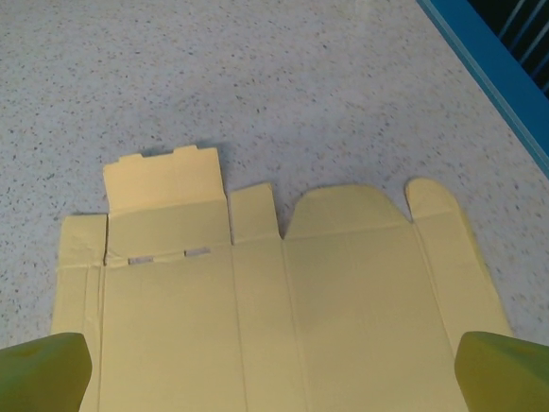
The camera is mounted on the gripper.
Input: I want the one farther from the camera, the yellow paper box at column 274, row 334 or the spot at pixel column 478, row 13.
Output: spot at pixel column 478, row 13
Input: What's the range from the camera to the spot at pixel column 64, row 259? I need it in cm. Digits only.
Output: 28.9
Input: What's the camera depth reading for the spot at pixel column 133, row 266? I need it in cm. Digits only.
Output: 28.5
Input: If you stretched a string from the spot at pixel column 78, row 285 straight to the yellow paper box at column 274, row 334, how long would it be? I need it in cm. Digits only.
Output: 15.5
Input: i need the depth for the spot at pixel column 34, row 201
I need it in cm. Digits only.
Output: 31.5
